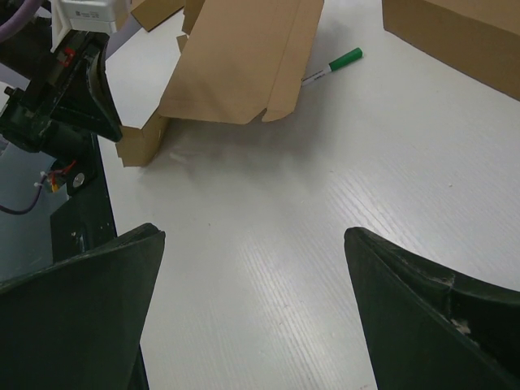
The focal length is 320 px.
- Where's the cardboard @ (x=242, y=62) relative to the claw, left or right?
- left
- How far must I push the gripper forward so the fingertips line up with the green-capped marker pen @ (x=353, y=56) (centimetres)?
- 30.6cm forward.
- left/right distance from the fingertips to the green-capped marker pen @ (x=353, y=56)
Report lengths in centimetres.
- Should be 12.1cm to the right.
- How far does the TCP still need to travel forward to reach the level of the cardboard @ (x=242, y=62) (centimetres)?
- About 23.4cm along the axis.
